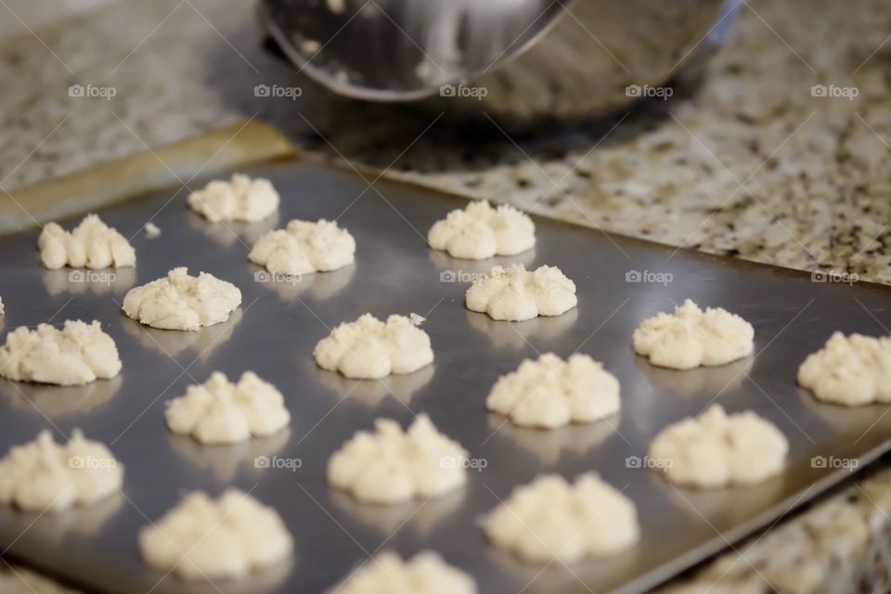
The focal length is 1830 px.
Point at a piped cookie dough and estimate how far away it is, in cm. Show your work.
Pixel: (564, 521)
Opposite edges: (483, 524), (637, 517)
Span in pixels = sqrt((637 - 483)**2 + (524 - 517)**2) = 154 px
True span ~ 3.8 cm
Distance from the camera = focal length * true span / span in pixels = 1830 * 3.8 / 154 = 45.2 cm
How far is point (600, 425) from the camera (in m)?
0.507
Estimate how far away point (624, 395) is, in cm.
52.3
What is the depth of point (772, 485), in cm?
47.3
